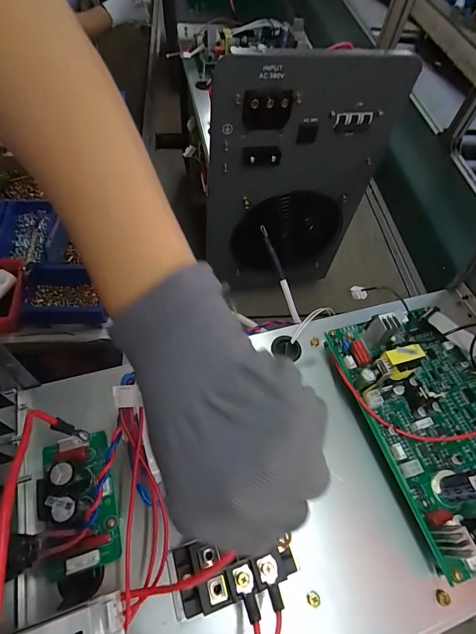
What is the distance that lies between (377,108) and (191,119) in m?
0.337

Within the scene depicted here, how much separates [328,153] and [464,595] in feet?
1.650

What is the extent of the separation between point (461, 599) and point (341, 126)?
510mm

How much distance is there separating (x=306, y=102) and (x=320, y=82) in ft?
0.080

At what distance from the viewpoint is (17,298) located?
651mm

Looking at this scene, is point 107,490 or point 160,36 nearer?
point 107,490

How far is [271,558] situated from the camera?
234 millimetres

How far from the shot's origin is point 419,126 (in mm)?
1174

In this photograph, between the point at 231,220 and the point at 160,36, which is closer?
the point at 231,220

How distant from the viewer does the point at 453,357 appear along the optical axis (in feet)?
1.112

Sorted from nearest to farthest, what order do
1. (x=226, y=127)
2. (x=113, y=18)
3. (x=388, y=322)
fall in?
(x=388, y=322), (x=226, y=127), (x=113, y=18)

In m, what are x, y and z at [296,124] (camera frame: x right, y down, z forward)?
(0.076, -0.250, 0.459)

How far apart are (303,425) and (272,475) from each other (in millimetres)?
23

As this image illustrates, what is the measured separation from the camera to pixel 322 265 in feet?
2.390

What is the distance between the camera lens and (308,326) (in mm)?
369

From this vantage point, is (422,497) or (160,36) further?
(160,36)

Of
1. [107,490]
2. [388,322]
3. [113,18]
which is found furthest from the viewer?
[113,18]

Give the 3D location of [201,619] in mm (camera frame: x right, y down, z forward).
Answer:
(-26, 215, 251)

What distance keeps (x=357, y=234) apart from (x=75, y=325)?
715mm

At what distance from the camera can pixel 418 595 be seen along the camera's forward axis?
0.260 meters

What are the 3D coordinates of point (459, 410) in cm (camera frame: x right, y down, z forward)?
(19.7, 8.3, 31.4)

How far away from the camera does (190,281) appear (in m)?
0.159

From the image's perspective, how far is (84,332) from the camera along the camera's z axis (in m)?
0.679
